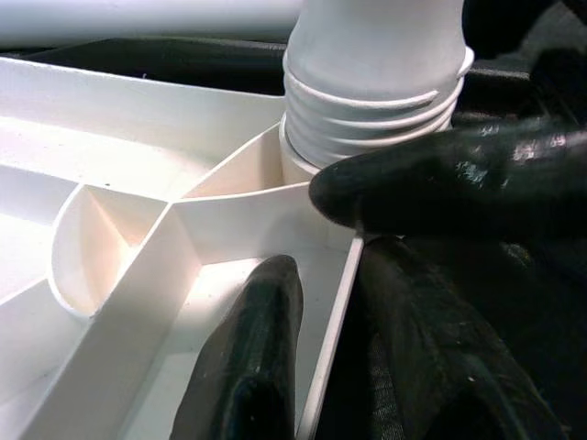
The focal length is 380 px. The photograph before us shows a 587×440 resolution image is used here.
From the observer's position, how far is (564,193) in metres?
0.07

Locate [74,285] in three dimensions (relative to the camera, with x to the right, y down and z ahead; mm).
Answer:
(-75, 22, 125)

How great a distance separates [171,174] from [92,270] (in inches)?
2.37

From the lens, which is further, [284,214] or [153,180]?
[153,180]

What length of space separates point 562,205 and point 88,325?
0.382 feet

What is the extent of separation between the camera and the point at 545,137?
0.07 m

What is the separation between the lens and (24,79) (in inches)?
7.40

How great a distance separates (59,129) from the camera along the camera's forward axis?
0.682ft

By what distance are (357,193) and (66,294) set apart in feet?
0.33

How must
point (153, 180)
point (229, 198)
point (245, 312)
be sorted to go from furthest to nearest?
1. point (153, 180)
2. point (229, 198)
3. point (245, 312)

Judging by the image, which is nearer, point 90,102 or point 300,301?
point 300,301

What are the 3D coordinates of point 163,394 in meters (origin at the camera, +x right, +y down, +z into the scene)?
(-0.041, 0.054, 0.115)

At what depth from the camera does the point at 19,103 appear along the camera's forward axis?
20.3cm

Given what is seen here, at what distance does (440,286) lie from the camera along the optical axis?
7.2 centimetres

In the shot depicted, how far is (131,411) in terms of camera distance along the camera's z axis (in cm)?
11.3

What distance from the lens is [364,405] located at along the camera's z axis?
3.58 inches

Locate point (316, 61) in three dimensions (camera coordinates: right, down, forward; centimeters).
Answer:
(0.5, -3.8, 9.1)

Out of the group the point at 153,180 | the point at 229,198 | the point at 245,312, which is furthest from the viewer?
the point at 153,180

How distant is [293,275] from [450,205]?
0.122 ft

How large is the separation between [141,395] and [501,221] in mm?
113

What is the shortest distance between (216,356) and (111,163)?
0.16m

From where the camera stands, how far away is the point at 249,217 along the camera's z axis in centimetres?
12.2
